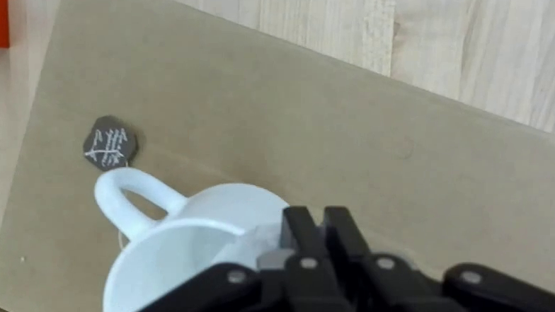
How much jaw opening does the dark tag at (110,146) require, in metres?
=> 0.029
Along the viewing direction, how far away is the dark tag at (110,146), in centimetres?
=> 28.3
